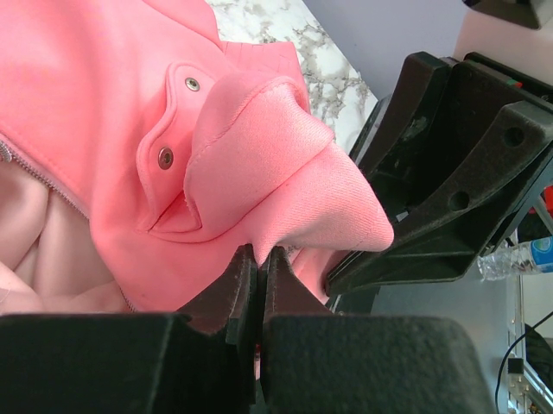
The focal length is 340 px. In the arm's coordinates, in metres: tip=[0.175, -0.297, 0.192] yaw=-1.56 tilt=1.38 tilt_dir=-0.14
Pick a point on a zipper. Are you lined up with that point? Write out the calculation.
Zipper: at (9, 155)
Spot straight below the gripper: (264, 254)
Error right in the image ≈ -0.109 m
Error up in the image ≈ 0.071 m
Image right, in the arm's axes = (cos(yaw), sin(yaw)) = (cos(-1.56), sin(-1.56)) = (0.011, -1.000)
Image up, in the arm's axes = (-sin(yaw), cos(yaw)) = (1.000, 0.011)
Move = error right × image right + error up × image up = -0.109 × (0.011, -1.000) + 0.071 × (1.000, 0.011) = (0.070, 0.110) m
Target = tip + move = (0.175, -0.297) + (0.070, 0.110) = (0.245, -0.187) m
Distance to move = √(0.070² + 0.110²) = 0.130 m
Lined up (within 0.02 m)? 0.130 ≥ 0.02, so no
